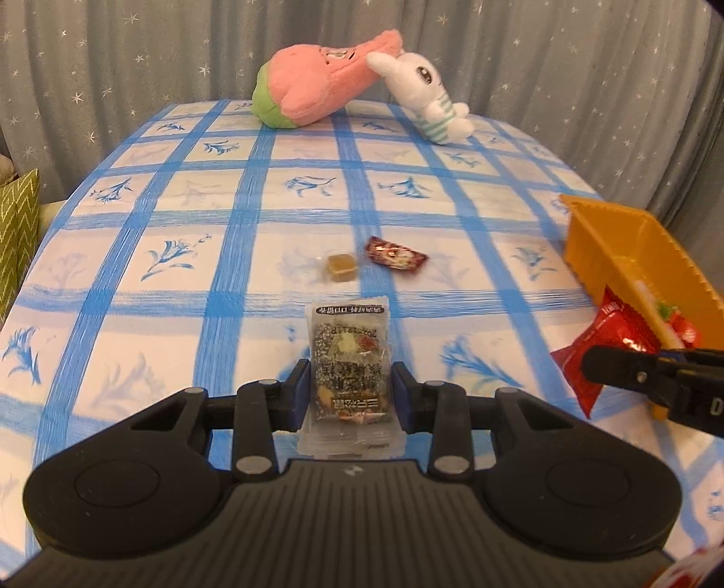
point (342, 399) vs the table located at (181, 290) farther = the table located at (181, 290)
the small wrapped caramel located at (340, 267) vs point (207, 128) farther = point (207, 128)
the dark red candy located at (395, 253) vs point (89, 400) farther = the dark red candy located at (395, 253)
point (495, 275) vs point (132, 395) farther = point (495, 275)
